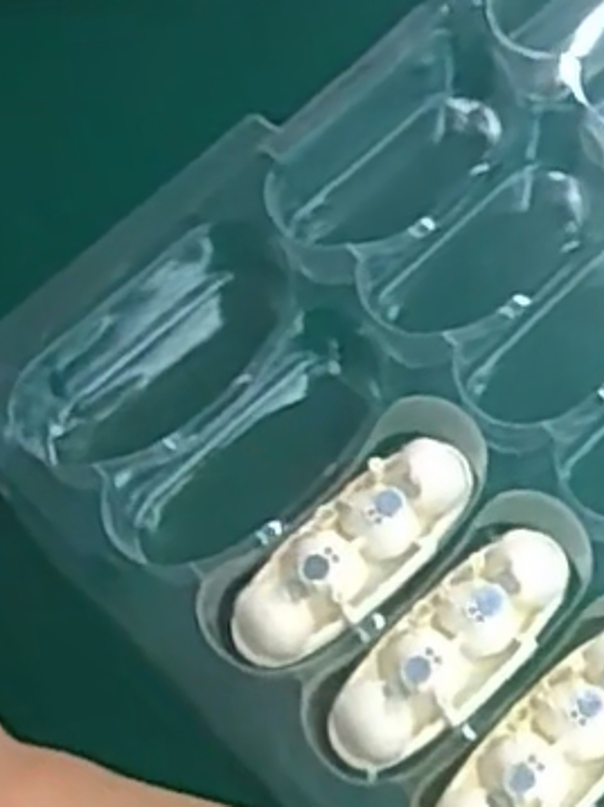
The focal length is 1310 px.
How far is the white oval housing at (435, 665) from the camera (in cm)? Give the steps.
Edges: (342, 761), (560, 543)
Physical span ≈ 6.7 cm
Span in the image = √((560 - 342)² + (761 - 543)²) = 308 px
Depth = focal length · physical span / span in the image = 1310 · 6.7 / 308 = 28.5 cm
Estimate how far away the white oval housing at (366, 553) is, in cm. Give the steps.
Edges: (240, 655), (461, 450)
Physical span ≈ 6.7 cm
Span in the image = √((461 - 240)² + (655 - 450)²) = 301 px
Depth = focal length · physical span / span in the image = 1310 · 6.7 / 301 = 29.2 cm
